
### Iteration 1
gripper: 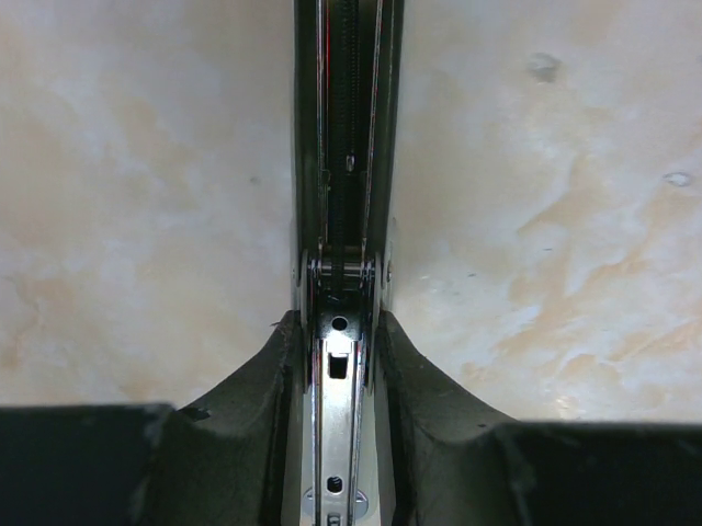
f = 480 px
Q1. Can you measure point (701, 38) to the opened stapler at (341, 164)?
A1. 8.4 cm

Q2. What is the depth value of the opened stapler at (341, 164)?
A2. 10.6 cm

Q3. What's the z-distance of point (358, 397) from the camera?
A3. 14.1 cm

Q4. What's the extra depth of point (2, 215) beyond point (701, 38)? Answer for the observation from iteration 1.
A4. 6.0 cm


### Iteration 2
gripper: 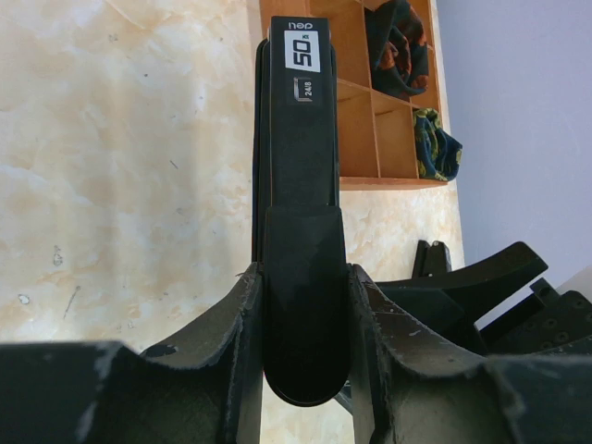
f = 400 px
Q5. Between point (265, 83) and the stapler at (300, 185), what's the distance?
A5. 4.4 cm

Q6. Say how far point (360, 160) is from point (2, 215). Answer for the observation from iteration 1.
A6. 13.9 cm

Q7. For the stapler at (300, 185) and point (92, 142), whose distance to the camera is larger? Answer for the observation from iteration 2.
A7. Point (92, 142)

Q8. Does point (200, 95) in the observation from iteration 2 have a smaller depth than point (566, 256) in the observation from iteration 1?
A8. No

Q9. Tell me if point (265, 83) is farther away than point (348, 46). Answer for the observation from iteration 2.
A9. No

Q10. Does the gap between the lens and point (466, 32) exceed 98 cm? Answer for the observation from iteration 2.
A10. No

